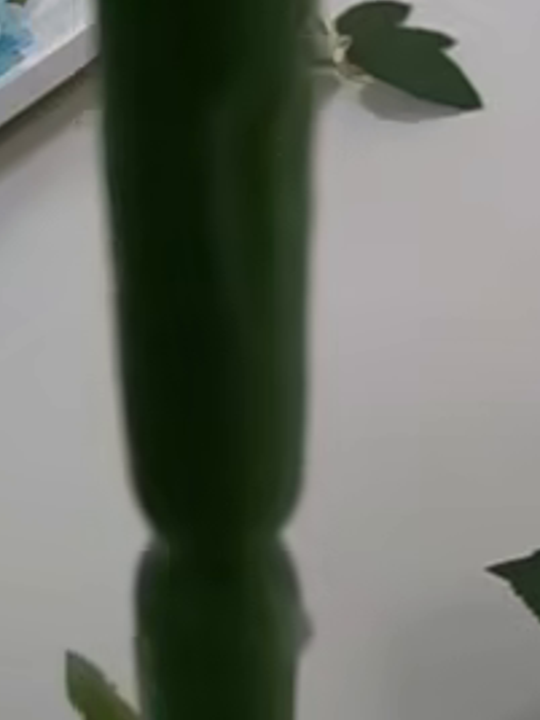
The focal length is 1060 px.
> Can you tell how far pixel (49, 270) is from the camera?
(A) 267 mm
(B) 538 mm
B
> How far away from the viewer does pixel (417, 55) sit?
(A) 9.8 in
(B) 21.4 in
B
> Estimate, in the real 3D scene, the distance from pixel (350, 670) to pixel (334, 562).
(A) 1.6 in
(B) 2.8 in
A
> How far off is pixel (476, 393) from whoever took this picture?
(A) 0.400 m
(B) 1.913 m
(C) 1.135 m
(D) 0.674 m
A
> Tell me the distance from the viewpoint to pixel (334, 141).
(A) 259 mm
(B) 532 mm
B
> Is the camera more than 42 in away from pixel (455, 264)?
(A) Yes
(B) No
B
